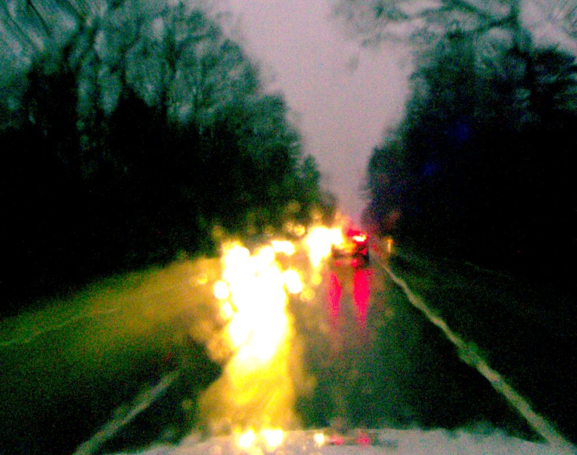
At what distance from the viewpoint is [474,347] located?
6393 millimetres

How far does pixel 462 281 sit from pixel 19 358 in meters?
11.6

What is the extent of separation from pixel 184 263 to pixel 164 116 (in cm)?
1266

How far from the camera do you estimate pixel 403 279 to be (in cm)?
1475

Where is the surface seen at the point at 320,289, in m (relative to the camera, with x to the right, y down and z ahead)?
(1.39, 2.46, 21.59)

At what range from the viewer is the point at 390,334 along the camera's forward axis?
7.43m

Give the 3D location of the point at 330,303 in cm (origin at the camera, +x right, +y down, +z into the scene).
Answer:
(177, 299, 2149)

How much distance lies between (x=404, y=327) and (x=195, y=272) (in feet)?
47.8

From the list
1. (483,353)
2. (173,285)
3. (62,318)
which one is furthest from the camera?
(173,285)

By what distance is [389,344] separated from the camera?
273 inches

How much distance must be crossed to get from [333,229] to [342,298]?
107 inches

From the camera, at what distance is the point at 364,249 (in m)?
21.4

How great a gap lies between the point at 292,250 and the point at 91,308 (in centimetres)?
1170

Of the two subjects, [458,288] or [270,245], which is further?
[270,245]

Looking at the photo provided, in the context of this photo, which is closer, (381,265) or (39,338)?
(39,338)

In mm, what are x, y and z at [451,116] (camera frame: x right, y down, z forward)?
(8962, -5979, 28570)

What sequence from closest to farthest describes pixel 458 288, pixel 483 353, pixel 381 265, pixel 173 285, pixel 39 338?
pixel 483 353
pixel 39 338
pixel 458 288
pixel 173 285
pixel 381 265

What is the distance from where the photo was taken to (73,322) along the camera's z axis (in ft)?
35.1

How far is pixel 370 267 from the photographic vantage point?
21406mm

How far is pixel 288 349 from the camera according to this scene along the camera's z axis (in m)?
6.83

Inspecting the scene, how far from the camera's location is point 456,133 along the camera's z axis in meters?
29.7

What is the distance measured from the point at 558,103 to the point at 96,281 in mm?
20492
